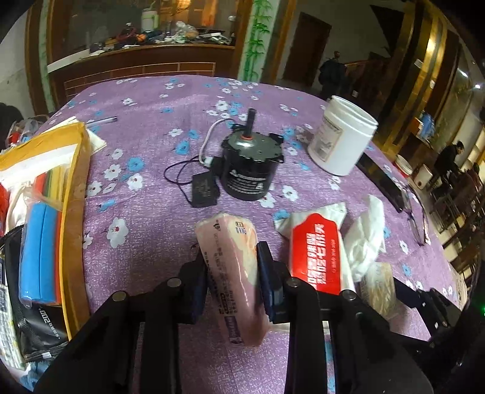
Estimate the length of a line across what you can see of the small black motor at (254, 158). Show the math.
Physical span ~ 5.9 cm
Edges: (222, 141), (275, 169)
Span in pixels = sqrt((275 - 222)**2 + (169 - 141)**2) = 60 px
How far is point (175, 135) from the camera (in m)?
0.26
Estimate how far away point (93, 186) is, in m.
0.17
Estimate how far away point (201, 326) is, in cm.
11.3
